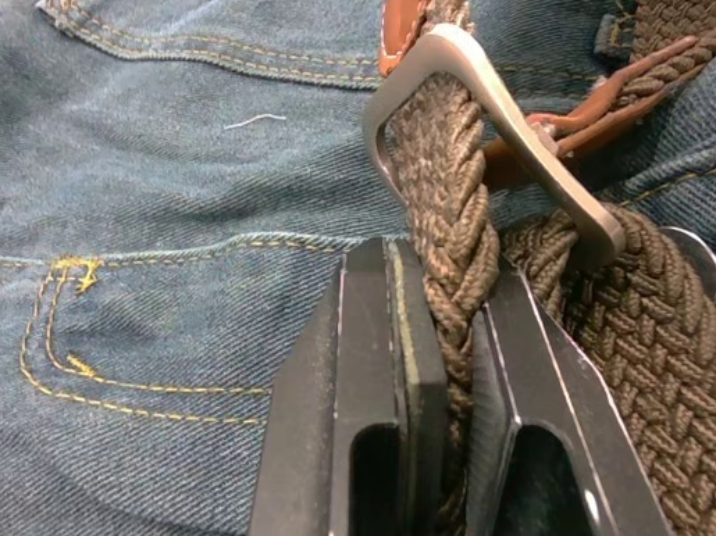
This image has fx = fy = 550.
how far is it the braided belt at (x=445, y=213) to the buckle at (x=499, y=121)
0.6 in.
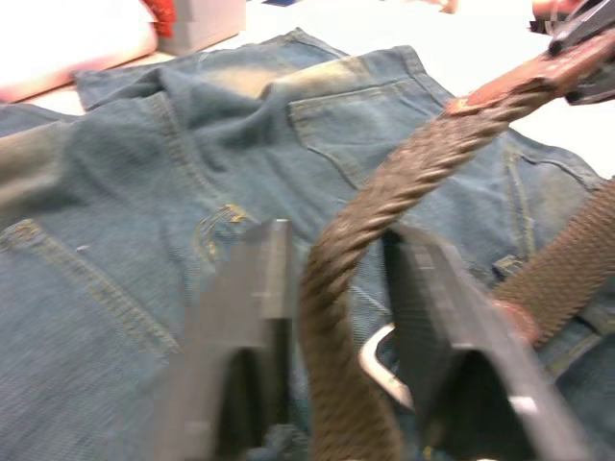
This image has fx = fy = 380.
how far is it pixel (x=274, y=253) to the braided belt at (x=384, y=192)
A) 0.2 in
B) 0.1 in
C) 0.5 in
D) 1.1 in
D) 1.1 in
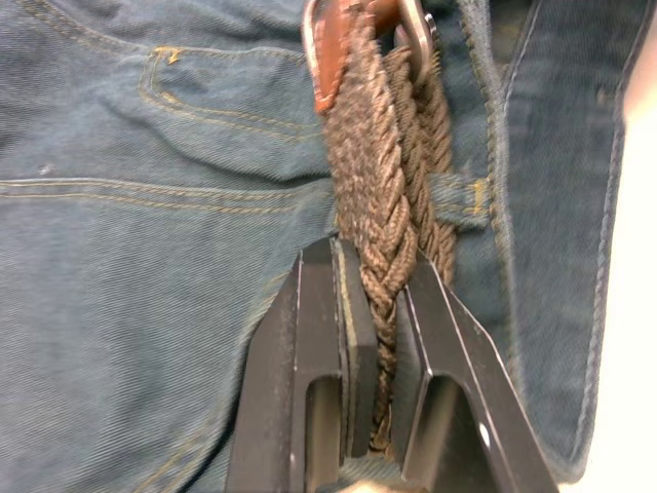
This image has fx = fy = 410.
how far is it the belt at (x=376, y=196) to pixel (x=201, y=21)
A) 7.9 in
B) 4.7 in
A) 7.9 in
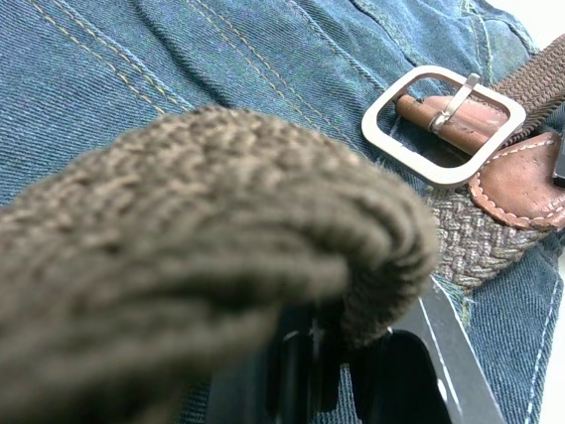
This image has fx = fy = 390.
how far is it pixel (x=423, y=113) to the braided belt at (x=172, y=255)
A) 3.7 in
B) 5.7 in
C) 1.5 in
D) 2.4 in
B) 5.7 in
